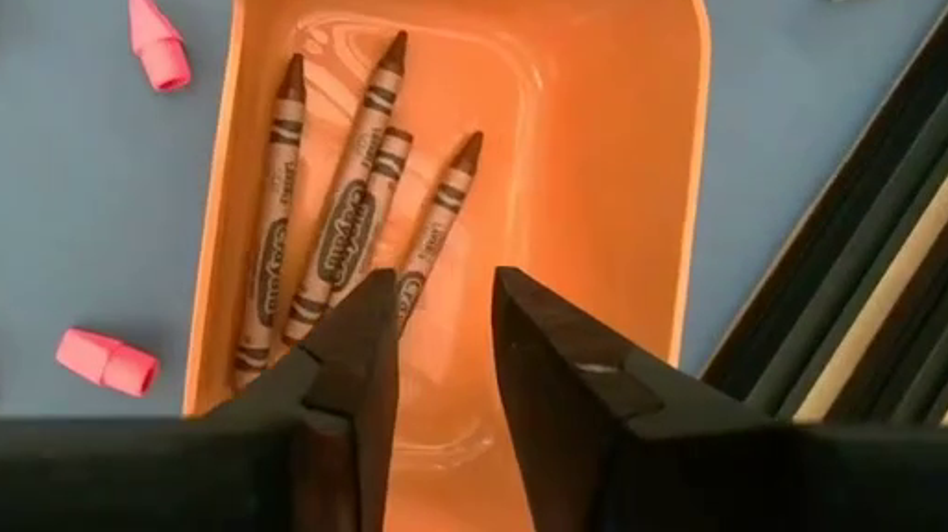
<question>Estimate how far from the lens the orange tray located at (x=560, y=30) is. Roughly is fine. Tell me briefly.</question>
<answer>Depth: 16 centimetres.</answer>
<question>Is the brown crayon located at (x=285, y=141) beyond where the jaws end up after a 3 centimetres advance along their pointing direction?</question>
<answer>yes</answer>
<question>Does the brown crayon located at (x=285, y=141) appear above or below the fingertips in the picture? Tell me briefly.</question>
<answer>The brown crayon located at (x=285, y=141) appears above the fingertips in the picture.</answer>
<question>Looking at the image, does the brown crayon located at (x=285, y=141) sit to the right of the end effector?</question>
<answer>no</answer>
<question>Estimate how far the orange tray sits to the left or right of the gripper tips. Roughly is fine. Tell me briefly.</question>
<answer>Just about 3 centimetres right.</answer>
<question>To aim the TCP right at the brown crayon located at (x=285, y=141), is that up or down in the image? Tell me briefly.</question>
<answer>Up, in the camera frame.</answer>
